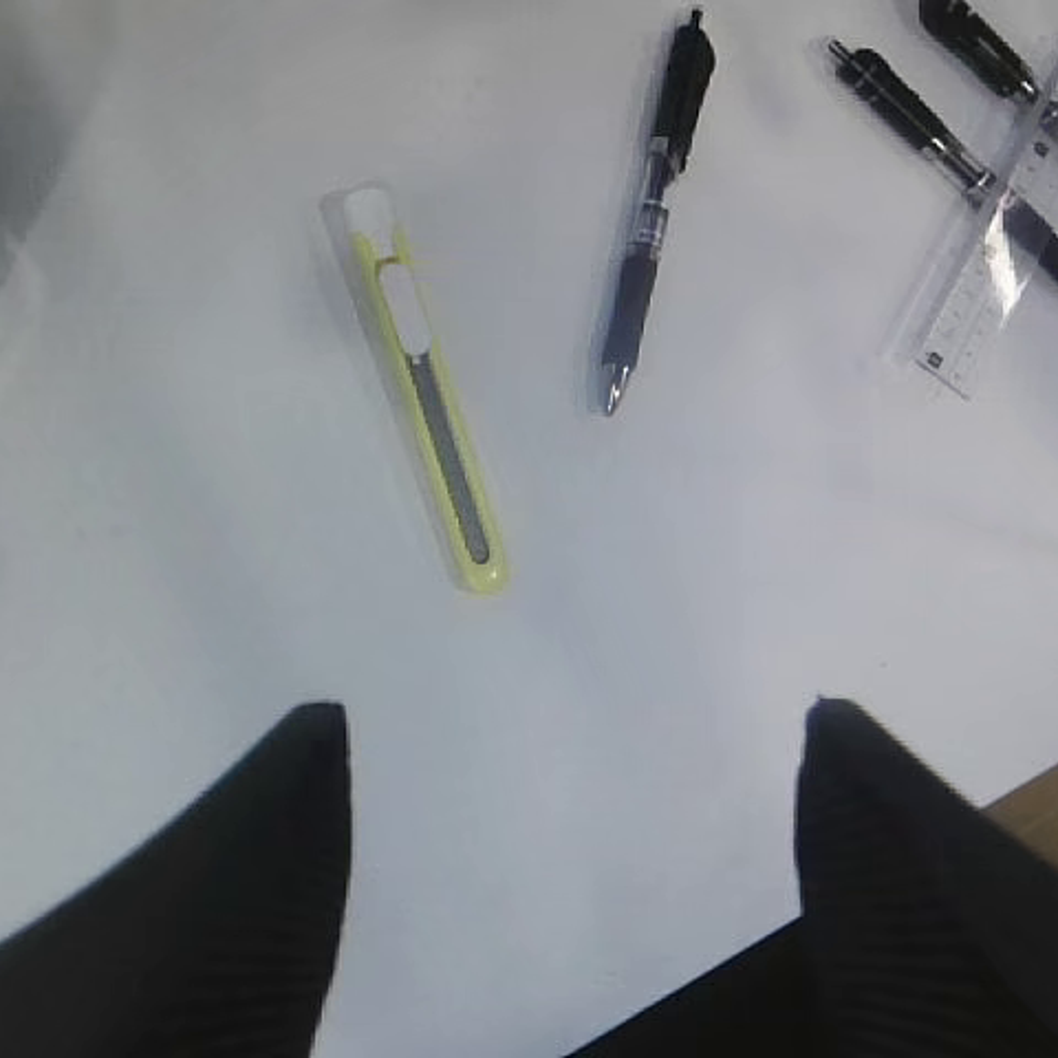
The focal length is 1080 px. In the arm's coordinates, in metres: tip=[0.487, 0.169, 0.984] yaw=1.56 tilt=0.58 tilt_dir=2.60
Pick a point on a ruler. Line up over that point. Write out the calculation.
Ruler: at (975, 292)
Going straight down, the gripper lands at: (340, 681)
Gap right in the picture ≈ 0.229 m
Gap up in the picture ≈ 0.142 m
Picture right, in the arm's axes = (cos(yaw), sin(yaw)) = (cos(1.56), sin(1.56)) = (0.011, 1.000)
Picture up, in the arm's axes = (-sin(yaw), cos(yaw)) = (-1.000, 0.011)
Move = gap right × picture right + gap up × picture up = 0.229 × (0.011, 1.000) + 0.142 × (-1.000, 0.011) = (-0.139, 0.231) m
Target = tip + move = (0.487, 0.169) + (-0.139, 0.231) = (0.348, 0.400) m
Length of the move = √((-0.139)² + 0.231²) = 0.270 m
Lined up to begin with (within 0.02 m)? 0.270 ≥ 0.02, so no
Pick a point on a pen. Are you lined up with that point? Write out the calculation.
Pen: at (691, 60)
Going straight down, the gripper lands at: (340, 681)
Gap right in the picture ≈ 0.111 m
Gap up in the picture ≈ 0.209 m
Picture right, in the arm's axes = (cos(yaw), sin(yaw)) = (cos(1.56), sin(1.56)) = (0.011, 1.000)
Picture up, in the arm's axes = (-sin(yaw), cos(yaw)) = (-1.000, 0.011)
Move = gap right × picture right + gap up × picture up = 0.111 × (0.011, 1.000) + 0.209 × (-1.000, 0.011) = (-0.208, 0.113) m
Target = tip + move = (0.487, 0.169) + (-0.208, 0.113) = (0.279, 0.282) m
Length of the move = √((-0.208)² + 0.113²) = 0.237 m
Lined up (within 0.02 m)? 0.237 ≥ 0.02, so no
